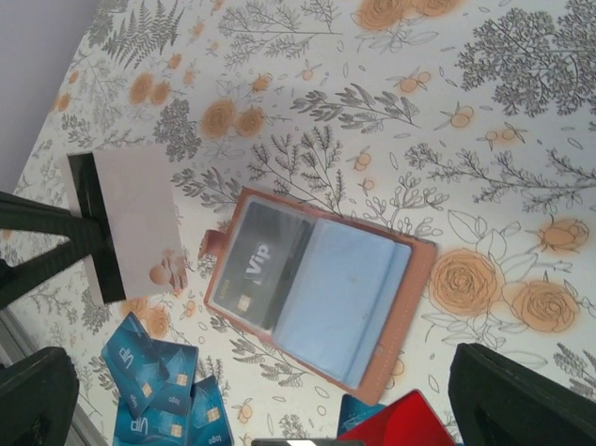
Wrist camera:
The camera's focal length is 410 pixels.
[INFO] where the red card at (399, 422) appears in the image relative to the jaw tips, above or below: below
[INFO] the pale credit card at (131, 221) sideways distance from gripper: left 73 mm
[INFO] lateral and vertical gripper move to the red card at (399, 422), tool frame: right 78 mm; down 135 mm
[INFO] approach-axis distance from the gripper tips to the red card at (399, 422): 93 mm
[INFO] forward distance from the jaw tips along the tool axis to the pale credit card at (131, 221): 121 mm
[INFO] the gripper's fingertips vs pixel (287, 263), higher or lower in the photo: lower
